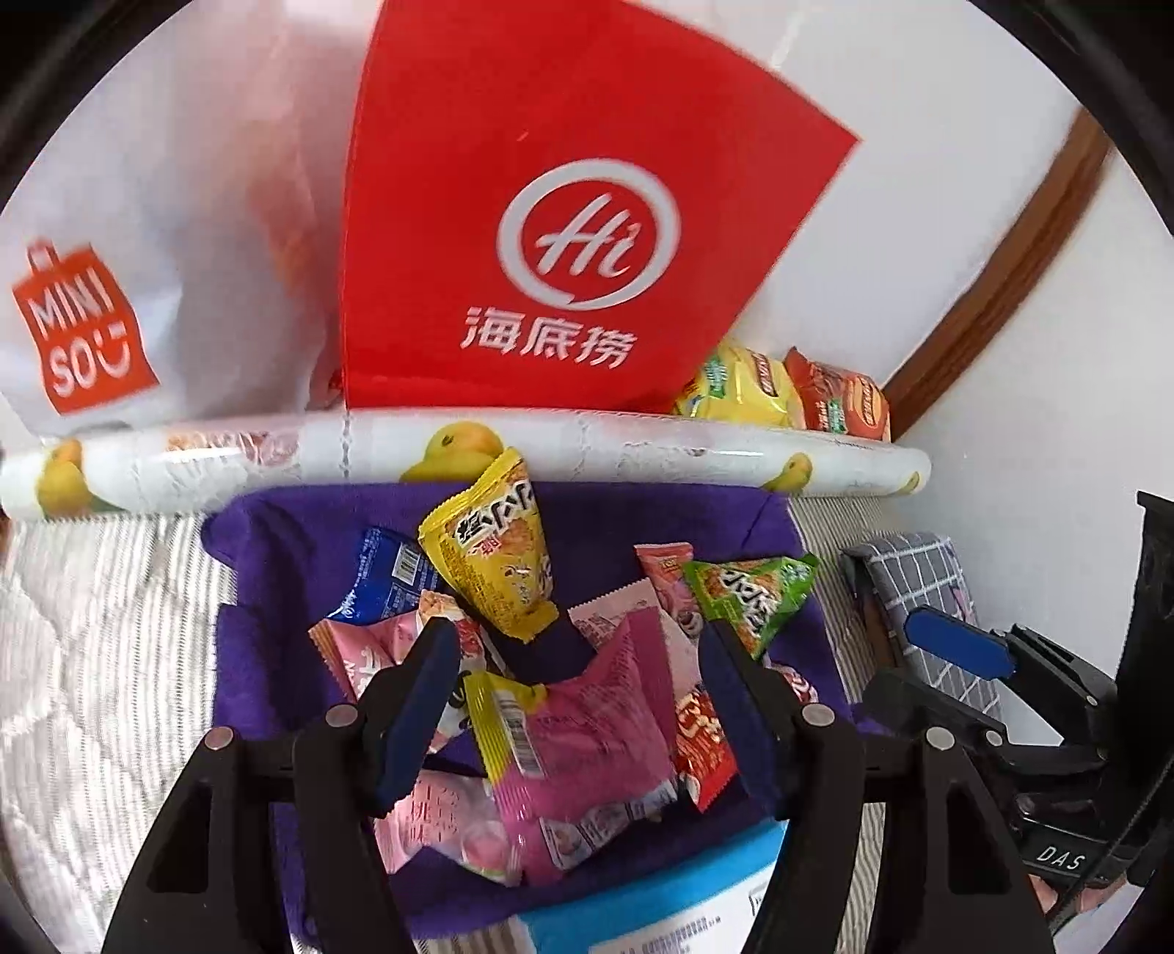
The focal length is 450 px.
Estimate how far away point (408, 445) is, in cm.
20.3
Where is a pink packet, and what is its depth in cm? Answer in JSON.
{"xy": [588, 727], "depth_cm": 15.9}
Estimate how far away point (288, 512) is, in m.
0.189
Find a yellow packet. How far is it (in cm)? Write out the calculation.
Location: (489, 544)
Endpoints: (460, 492), (549, 594)
Apparent span = √((549 − 460)² + (594 − 492)²) = 135 px
Actual span ≈ 6.3 cm
Distance from the camera = focal length × actual span / apparent span = 450 × 6.3 / 135 = 21.0 cm
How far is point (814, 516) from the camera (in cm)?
38.8
